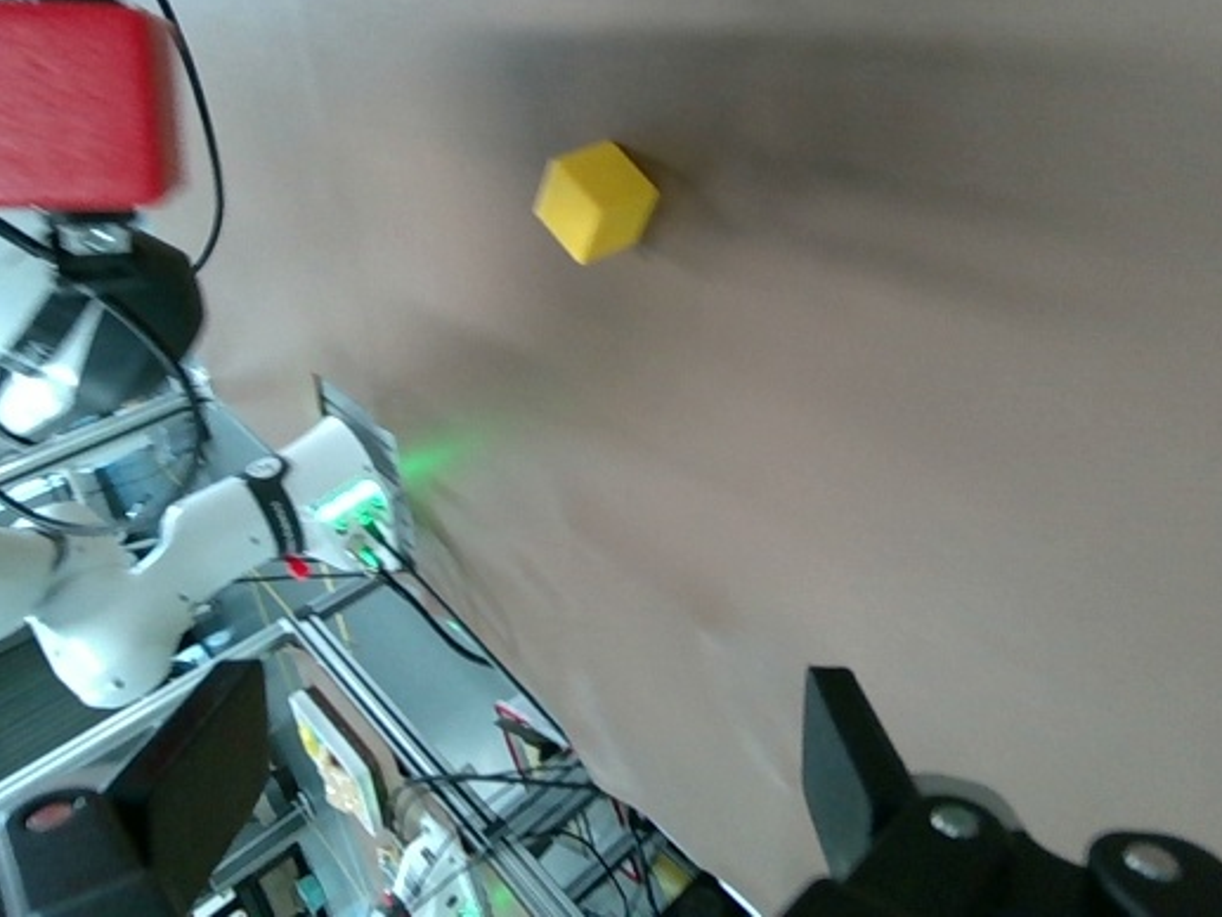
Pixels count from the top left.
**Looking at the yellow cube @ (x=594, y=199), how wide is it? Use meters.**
0.069 meters

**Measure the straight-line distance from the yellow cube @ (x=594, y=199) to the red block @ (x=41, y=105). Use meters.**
0.341 meters

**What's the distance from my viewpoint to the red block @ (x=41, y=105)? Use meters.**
0.219 meters

